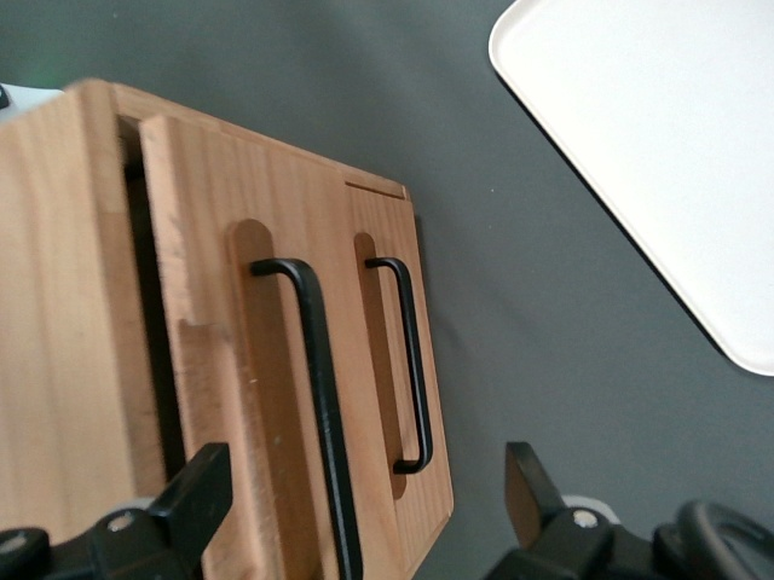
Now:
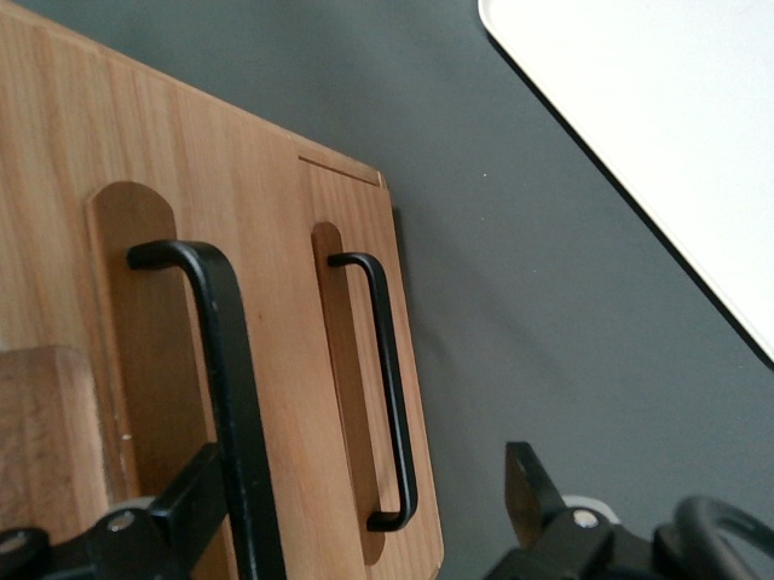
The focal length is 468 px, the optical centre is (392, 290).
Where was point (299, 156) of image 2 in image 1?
[344, 182]
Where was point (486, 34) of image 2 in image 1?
[496, 74]
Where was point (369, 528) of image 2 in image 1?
[394, 471]
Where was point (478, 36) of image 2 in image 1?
[489, 74]
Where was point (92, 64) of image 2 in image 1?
[226, 143]
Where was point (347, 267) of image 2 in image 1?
[379, 268]
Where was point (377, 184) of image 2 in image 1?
[403, 197]
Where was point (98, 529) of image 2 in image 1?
on the gripper
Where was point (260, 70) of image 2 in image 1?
[303, 96]
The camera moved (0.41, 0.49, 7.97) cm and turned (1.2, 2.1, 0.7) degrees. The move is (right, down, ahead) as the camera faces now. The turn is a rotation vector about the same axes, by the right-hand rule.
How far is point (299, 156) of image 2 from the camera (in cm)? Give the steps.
In image 1: (344, 182)
Lens distortion: small
With the camera's turn undone = (344, 182) rotated by (-1.2, -2.1, -0.7) degrees = (326, 193)
Disparity in y = 193 − 156 = 37 px
Pixels from centre = 193 − 290 = -97 px
Depth = (focal length × move down − pixels from centre × move ahead) ÷ disparity = (468 × 0.49 − (-97) × 7.97) ÷ 37 = (229.32 − (-773.09)) ÷ 37 = 1002.41 ÷ 37 = 27.1 cm
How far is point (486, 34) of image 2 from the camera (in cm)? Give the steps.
In image 1: (496, 74)
Lens distortion: small
With the camera's turn undone = (496, 74) rotated by (-1.2, -2.1, -0.7) degrees = (475, 86)
Disparity in y = 86 − 34 = 52 px
Pixels from centre = 86 − 290 = -204 px
Depth = (focal length × move down − pixels from centre × move ahead) ÷ disparity = (468 × 0.49 − (-204) × 7.97) ÷ 52 = (229.32 − (-1625.88)) ÷ 52 = 1855.2 ÷ 52 = 35.7 cm
